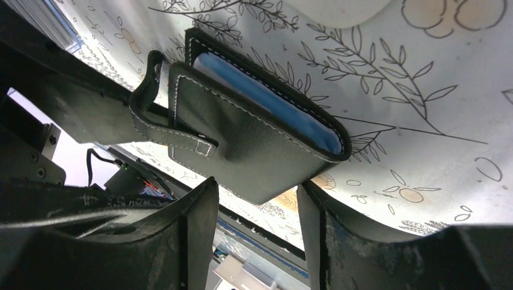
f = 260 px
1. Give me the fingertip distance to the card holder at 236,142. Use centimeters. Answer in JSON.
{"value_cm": 3.4}
